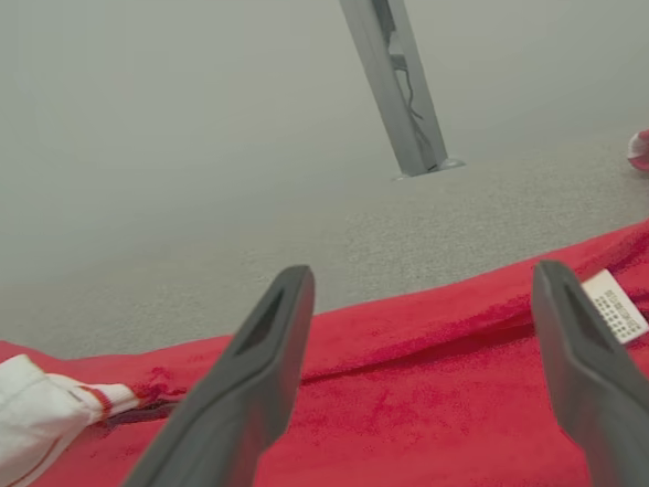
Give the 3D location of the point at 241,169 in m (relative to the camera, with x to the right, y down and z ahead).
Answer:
(-0.115, -0.103, 0.774)

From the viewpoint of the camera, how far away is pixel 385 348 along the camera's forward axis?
0.806 feet

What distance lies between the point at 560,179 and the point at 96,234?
29.55 inches

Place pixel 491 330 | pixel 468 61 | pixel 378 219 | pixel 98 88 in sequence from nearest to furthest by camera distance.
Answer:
pixel 491 330 < pixel 378 219 < pixel 468 61 < pixel 98 88

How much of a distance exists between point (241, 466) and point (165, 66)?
70.5 centimetres

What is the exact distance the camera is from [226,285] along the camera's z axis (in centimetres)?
40.2

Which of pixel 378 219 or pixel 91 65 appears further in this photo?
pixel 91 65

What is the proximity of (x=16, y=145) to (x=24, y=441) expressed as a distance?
672 millimetres

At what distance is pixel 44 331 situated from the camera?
1.538 feet

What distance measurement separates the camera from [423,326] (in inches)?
9.52

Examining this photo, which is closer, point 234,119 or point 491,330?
point 491,330

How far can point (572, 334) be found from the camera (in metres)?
0.08

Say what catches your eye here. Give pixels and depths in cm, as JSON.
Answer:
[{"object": "garment", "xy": [416, 420], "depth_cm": 22.6}]

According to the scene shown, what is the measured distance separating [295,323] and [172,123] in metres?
0.71

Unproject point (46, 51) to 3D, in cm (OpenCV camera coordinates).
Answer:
(-35.5, -24.8, 72.8)

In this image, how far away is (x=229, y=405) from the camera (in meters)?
0.08

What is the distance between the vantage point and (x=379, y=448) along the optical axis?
22.2 cm

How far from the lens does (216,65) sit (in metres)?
0.69
